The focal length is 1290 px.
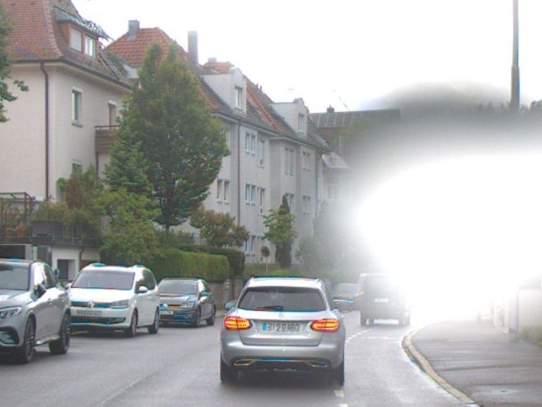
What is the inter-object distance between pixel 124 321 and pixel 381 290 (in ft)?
57.4

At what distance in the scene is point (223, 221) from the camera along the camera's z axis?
6528cm

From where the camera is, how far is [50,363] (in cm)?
2001

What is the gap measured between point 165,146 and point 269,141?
24419 mm

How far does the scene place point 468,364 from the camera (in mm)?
21276

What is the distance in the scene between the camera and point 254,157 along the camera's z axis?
76143 millimetres

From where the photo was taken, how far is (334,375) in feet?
57.4

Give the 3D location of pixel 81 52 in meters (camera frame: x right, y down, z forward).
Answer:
(-8.37, -6.38, 58.06)

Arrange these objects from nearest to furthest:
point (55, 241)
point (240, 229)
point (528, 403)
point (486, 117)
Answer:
point (528, 403) → point (55, 241) → point (486, 117) → point (240, 229)

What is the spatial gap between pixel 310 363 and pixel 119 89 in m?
45.8

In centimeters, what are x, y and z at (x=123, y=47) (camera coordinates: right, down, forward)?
(-865, -868, 7656)

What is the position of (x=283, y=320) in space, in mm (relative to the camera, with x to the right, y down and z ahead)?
(172, 1473, 17084)

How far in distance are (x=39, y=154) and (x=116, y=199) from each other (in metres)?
4.25

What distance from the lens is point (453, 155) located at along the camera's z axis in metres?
52.7

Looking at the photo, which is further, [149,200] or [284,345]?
[149,200]

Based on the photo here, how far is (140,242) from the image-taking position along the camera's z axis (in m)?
52.3

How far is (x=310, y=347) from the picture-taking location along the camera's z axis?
17.0 meters

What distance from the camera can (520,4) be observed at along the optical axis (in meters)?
29.8

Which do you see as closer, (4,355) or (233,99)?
(4,355)

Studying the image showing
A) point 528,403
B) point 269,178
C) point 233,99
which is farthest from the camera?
point 269,178

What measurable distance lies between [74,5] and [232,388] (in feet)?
152

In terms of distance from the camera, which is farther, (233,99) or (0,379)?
(233,99)

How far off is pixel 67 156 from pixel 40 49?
435 cm
